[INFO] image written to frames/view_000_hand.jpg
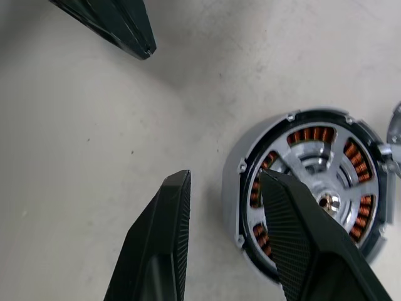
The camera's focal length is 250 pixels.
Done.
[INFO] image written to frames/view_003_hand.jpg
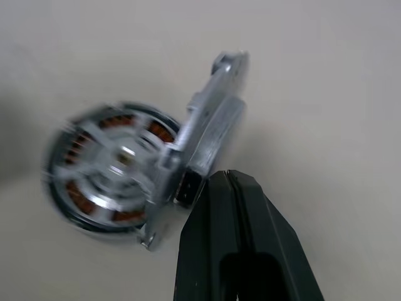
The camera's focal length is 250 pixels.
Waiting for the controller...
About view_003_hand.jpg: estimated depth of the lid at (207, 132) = 9 cm.
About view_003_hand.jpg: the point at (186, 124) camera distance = 8 cm.
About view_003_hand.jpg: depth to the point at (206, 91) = 9 cm.
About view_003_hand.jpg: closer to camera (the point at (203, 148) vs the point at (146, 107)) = The point at (203, 148).
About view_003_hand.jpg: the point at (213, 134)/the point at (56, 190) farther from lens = The point at (56, 190).
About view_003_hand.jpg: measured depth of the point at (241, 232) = 6 cm.
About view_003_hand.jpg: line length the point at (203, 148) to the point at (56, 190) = 10 cm.
